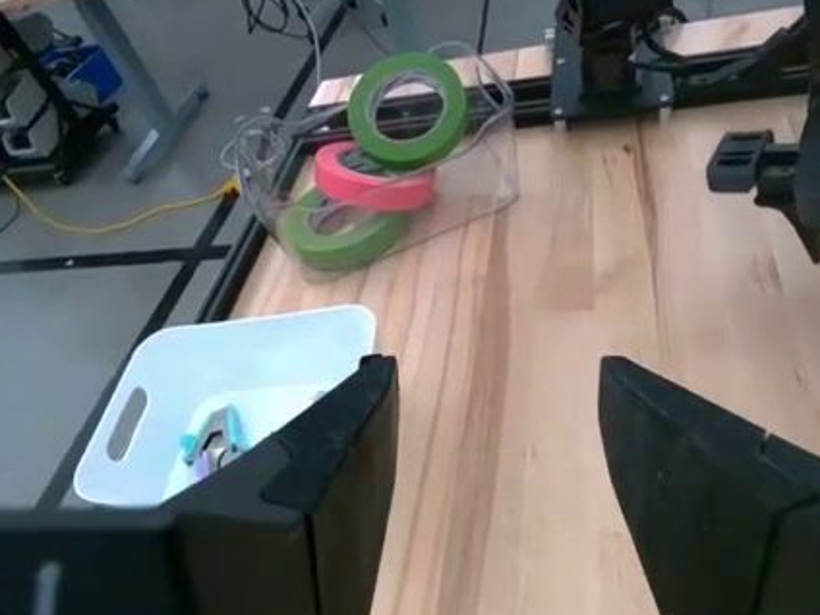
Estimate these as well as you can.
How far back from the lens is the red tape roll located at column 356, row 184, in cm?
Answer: About 58.2cm from the camera.
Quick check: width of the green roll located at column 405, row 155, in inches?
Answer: About 4.6in, judging by the image.
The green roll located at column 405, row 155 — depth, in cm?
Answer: Its depth is about 60.2cm.
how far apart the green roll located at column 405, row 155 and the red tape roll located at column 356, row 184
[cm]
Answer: Around 5.7cm.
